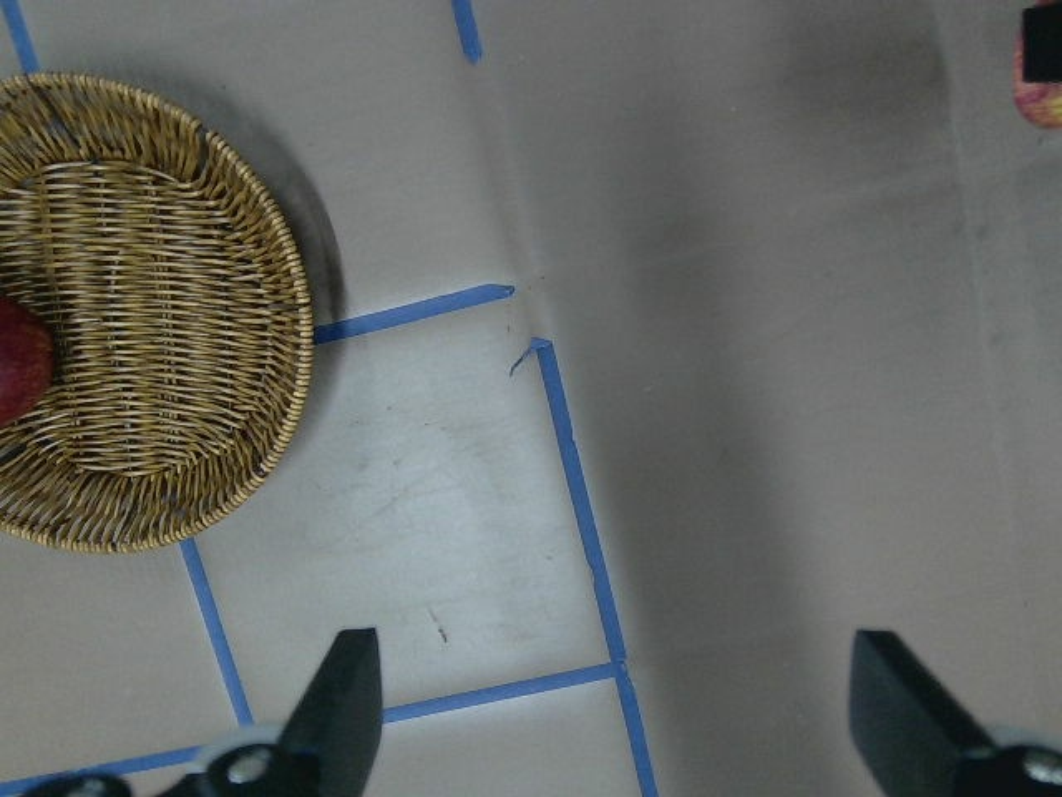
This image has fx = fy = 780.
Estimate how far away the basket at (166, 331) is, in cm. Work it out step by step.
Real span ~ 23.2 cm
Edge pixels: (157, 97), (157, 547)
Span in the image = 547 - 97 = 450 px
Distance from the camera = focal length * real span / span in the image = 780 * 23.2 / 450 = 40.2 cm
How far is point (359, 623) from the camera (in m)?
0.466
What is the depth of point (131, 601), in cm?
47.0
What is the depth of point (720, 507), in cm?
44.6
